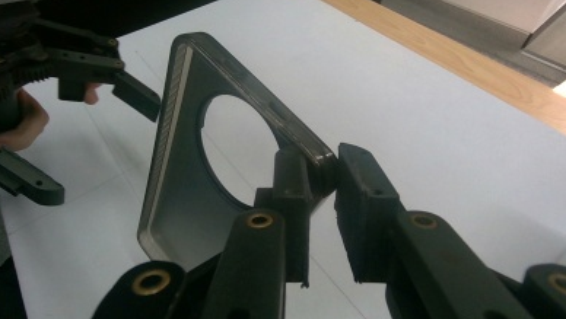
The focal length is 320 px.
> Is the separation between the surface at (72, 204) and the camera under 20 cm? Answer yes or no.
no
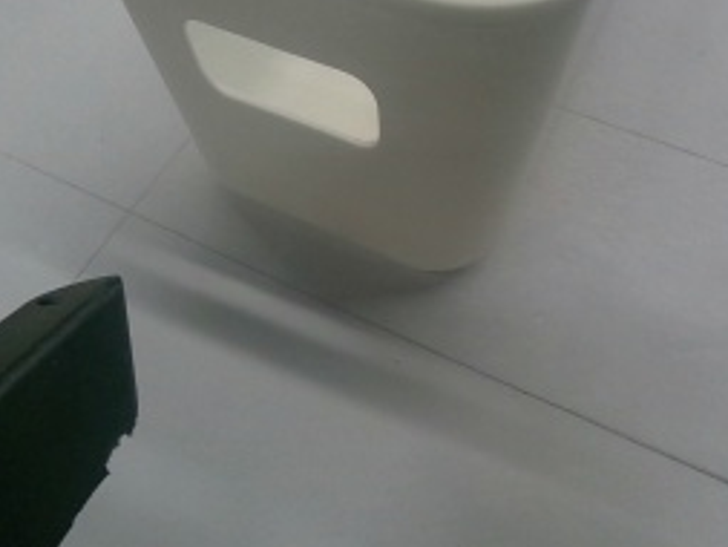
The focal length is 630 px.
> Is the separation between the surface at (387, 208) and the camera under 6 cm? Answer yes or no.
no
